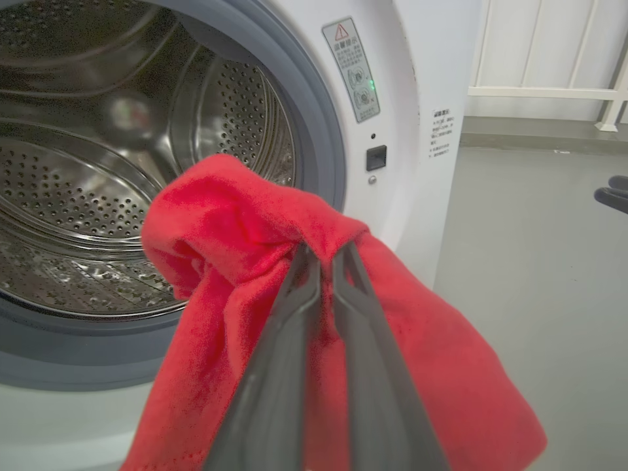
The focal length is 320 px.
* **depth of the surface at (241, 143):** 26 in
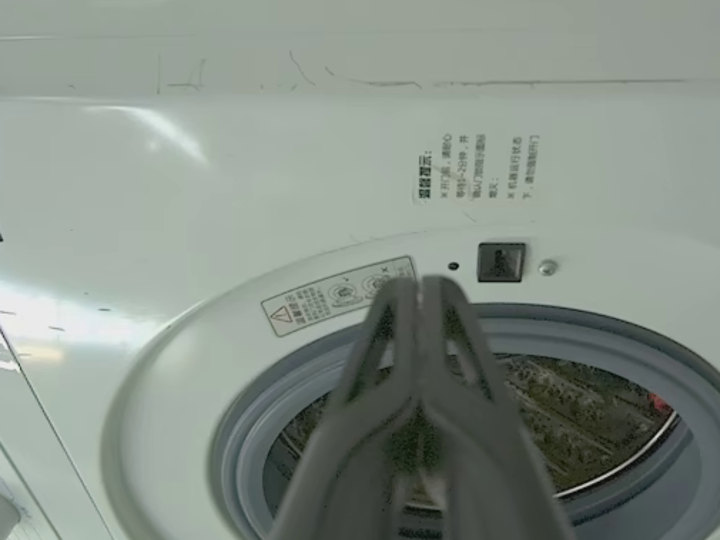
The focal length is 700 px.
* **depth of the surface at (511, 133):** 11 in
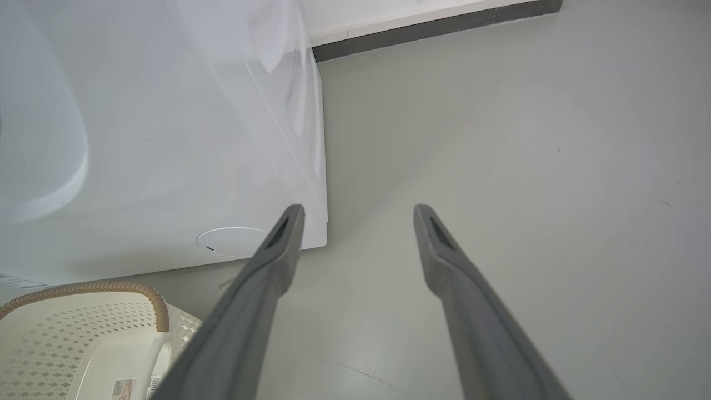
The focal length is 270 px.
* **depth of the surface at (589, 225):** 16 in
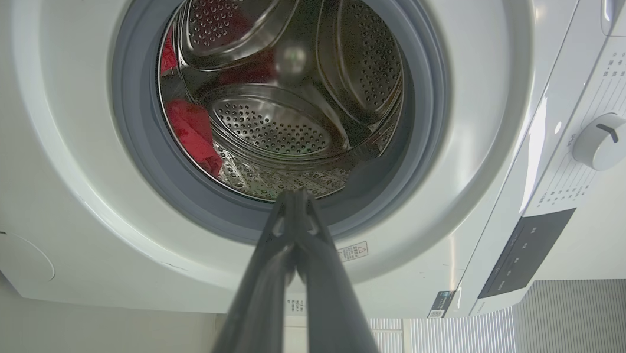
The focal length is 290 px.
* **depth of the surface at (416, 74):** 11 in
